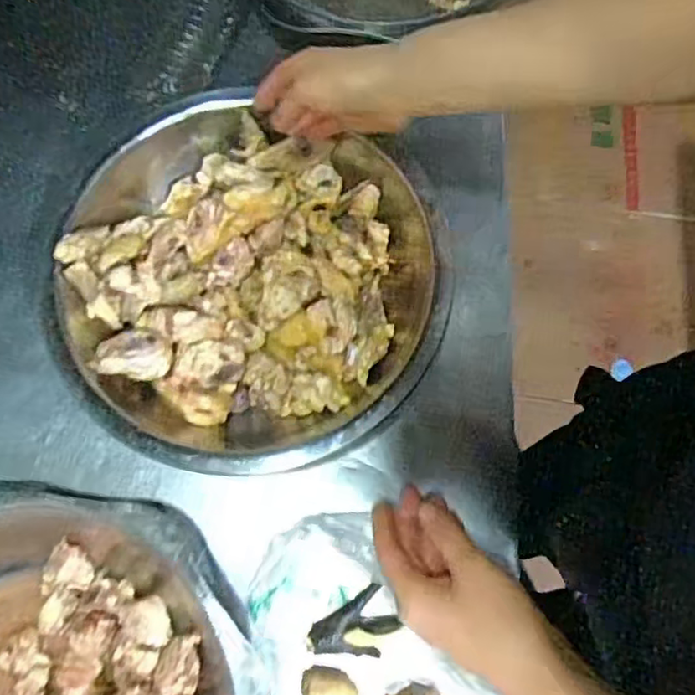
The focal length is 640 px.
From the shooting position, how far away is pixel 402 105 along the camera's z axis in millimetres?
442

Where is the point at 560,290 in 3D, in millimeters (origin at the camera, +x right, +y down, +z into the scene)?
(527, -142, 1589)

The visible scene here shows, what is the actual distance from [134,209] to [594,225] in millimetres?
1285

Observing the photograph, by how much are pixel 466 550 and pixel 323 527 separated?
147 mm

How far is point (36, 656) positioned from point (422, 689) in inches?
12.16

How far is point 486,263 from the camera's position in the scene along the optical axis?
610 millimetres

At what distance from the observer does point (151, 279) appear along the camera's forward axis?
532 millimetres

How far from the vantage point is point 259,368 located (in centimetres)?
54.2

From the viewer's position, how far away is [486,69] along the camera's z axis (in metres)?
0.412

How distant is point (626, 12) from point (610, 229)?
4.409 ft

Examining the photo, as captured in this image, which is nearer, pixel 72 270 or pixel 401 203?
pixel 72 270

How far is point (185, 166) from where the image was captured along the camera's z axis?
0.633m

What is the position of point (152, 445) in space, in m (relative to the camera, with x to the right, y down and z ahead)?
(-0.147, 0.074, 0.485)

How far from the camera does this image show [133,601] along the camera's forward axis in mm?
510

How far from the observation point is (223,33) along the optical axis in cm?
64.6

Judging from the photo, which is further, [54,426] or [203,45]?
[203,45]

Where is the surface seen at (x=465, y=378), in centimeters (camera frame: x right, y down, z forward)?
(10.8, 2.9, 58.8)

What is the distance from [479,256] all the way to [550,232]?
3.605 ft

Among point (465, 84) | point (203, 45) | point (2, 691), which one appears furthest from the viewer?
point (203, 45)

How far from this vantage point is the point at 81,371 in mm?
511

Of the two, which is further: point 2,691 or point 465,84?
point 2,691

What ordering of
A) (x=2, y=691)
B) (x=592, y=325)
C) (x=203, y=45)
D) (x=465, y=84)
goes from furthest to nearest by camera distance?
(x=592, y=325) > (x=203, y=45) > (x=2, y=691) > (x=465, y=84)

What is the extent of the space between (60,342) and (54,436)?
0.358 ft
